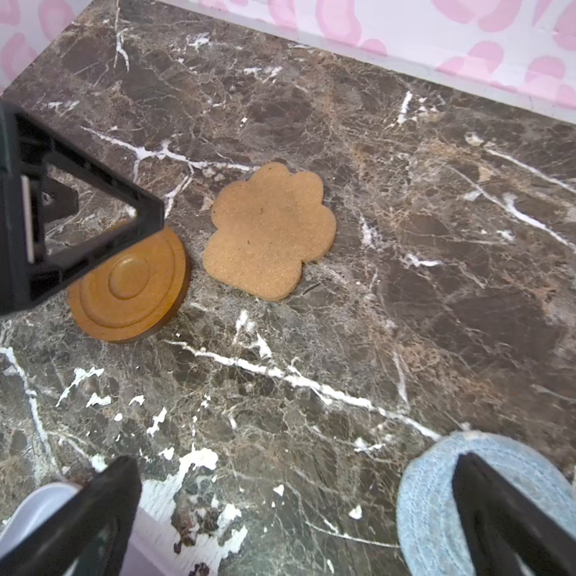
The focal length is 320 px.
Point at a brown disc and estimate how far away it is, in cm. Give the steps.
Location: (126, 298)
Edge pixels: (79, 326), (188, 262)
Apparent size = √((188 - 79)² + (326 - 262)²) = 126 px
Physical size ≈ 10.5 cm
Depth = focal length · physical size / apparent size = 320 · 10.5 / 126 = 26.7 cm
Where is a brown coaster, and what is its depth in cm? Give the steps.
Location: (270, 217)
Edge pixels: (246, 290), (292, 175)
Apparent size = √((292 - 246)² + (290 - 175)²) = 124 px
Physical size ≈ 11.1 cm
Depth = focal length · physical size / apparent size = 320 · 11.1 / 124 = 28.6 cm
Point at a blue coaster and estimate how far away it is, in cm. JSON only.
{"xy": [433, 545], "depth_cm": 19.5}
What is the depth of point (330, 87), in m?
0.34
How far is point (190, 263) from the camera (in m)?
0.29
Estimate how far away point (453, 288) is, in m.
0.25
